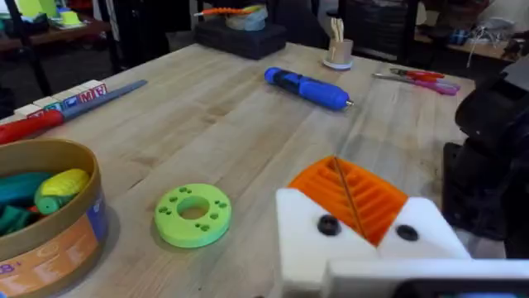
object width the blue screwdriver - 0.04 m
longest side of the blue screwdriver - 0.21 m
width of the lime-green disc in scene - 0.09 m
